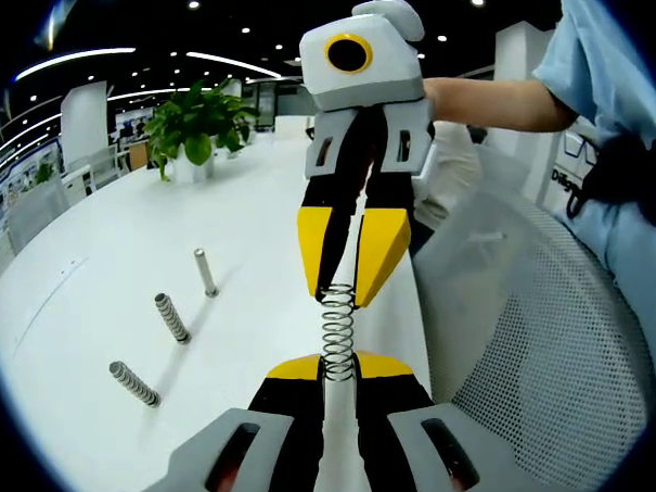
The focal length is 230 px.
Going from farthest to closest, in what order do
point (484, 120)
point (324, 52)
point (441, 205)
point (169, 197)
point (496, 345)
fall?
point (441, 205) > point (169, 197) > point (484, 120) > point (496, 345) > point (324, 52)

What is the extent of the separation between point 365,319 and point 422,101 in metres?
0.20

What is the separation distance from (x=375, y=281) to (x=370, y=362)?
0.04 m

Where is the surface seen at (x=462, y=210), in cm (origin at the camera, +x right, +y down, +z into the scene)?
(18.1, -4.9, 27.0)

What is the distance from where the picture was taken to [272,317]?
225mm

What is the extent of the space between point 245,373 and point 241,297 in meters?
0.10

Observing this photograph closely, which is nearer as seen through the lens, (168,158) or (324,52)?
(324,52)

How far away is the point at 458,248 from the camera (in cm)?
25.7

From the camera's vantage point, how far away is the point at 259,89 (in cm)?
477.0

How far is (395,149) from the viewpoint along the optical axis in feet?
0.39

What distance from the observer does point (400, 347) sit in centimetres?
20.1

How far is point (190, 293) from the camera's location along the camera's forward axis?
23.8 centimetres

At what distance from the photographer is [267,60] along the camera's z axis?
4.24 metres

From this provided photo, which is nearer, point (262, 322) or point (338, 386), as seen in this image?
point (338, 386)

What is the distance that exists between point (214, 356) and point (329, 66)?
0.25 m

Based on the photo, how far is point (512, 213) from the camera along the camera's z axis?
0.647 feet

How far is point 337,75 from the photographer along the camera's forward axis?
0.384 ft

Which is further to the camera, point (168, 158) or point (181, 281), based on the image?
point (168, 158)

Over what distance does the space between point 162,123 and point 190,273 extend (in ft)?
1.65

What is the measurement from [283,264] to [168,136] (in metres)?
0.52

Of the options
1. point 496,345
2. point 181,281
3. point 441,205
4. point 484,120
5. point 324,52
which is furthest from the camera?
point 441,205

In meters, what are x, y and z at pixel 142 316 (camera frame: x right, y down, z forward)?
(-0.217, 0.081, 0.194)

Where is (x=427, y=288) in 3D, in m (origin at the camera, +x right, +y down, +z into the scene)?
(0.127, 0.054, 0.270)
